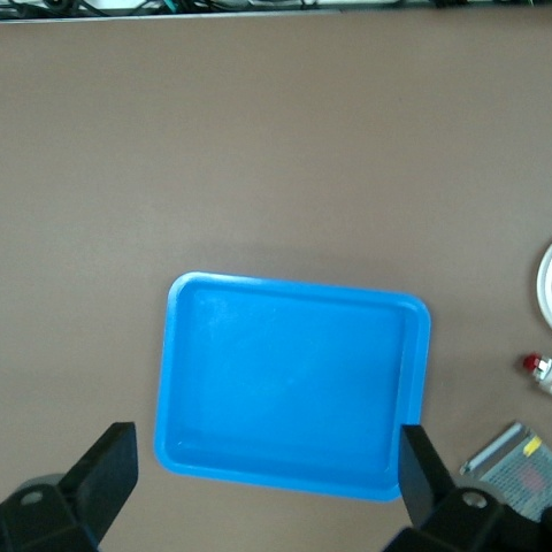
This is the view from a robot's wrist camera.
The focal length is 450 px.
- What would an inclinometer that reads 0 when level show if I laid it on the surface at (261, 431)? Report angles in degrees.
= 0
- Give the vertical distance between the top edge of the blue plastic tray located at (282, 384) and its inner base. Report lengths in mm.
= 26
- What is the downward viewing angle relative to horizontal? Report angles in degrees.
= 85
